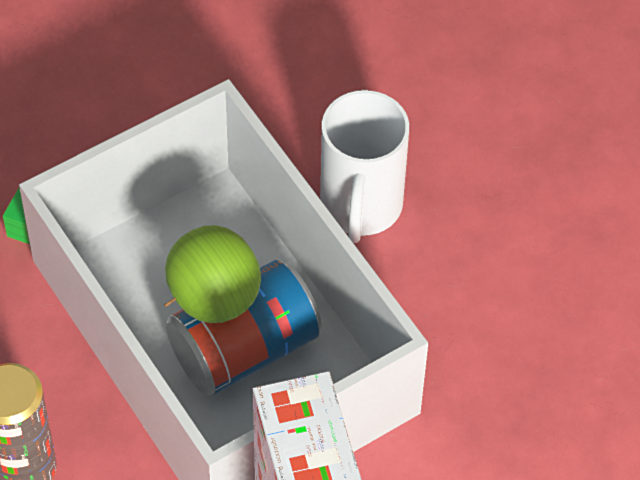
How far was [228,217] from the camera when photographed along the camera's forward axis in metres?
1.937

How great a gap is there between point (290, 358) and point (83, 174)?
231mm

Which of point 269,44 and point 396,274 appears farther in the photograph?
point 269,44

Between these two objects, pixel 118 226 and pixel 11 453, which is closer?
pixel 11 453

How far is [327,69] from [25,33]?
0.919 feet

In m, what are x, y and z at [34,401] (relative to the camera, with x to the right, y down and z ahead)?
(-0.217, 0.123, 1.693)

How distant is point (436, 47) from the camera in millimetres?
2041

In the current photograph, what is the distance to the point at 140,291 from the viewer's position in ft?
6.222

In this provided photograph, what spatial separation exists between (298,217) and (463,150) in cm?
20.4

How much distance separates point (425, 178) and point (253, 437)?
1.211ft

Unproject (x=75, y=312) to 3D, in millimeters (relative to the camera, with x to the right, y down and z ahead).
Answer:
(-204, 61, 1857)

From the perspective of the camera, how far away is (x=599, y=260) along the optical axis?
1.923 metres

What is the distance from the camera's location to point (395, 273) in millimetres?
1913

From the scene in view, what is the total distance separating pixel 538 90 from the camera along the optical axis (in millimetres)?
2017

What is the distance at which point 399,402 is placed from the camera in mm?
1798

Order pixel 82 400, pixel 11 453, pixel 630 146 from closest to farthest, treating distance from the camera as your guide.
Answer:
pixel 11 453, pixel 82 400, pixel 630 146

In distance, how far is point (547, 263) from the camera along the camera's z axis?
192.0 cm
